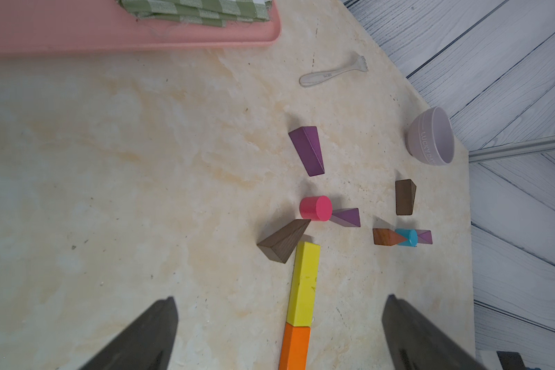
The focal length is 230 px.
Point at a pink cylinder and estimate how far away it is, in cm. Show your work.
Pixel: (315, 206)
Endpoints: (299, 208), (332, 208)
Size in the image = 332 - 299 = 33 px
True size ≈ 4.1 cm
Depth = focal length · true size / size in the image = 230 · 4.1 / 33 = 28.6 cm
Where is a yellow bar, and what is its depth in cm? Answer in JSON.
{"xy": [308, 251], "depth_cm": 28.6}
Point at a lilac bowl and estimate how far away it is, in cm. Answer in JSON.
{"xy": [430, 139], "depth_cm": 44.4}
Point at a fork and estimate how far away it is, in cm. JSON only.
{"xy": [315, 78], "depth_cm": 35.1}
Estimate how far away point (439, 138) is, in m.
0.499
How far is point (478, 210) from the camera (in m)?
0.717
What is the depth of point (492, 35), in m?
0.463
